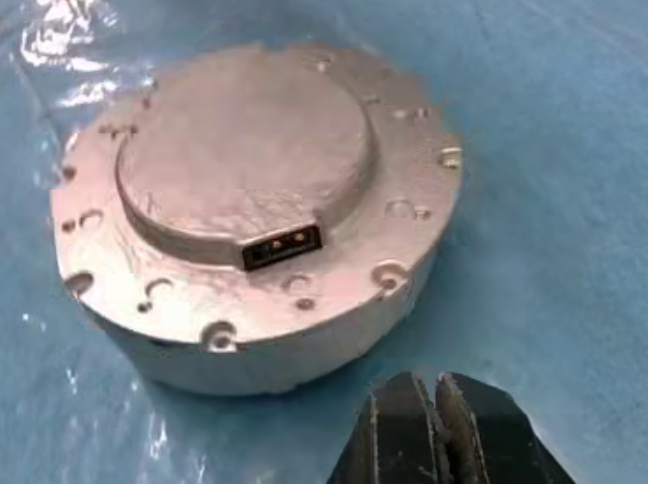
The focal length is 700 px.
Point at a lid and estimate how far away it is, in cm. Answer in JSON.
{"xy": [243, 156], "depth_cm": 16.0}
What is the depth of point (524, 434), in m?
0.078
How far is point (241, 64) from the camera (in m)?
0.178
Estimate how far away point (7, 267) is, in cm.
20.6
